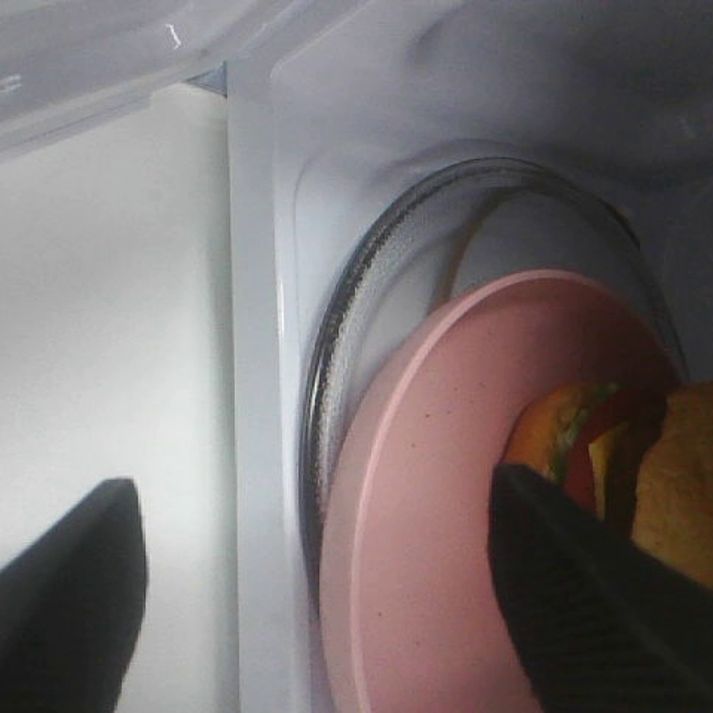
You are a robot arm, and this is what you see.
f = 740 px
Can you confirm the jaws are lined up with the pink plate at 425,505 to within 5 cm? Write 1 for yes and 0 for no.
0
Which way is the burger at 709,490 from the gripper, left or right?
Right
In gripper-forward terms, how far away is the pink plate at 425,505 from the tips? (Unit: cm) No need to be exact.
Approx. 12 cm
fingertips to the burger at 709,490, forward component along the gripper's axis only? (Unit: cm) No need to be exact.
Approx. 8 cm
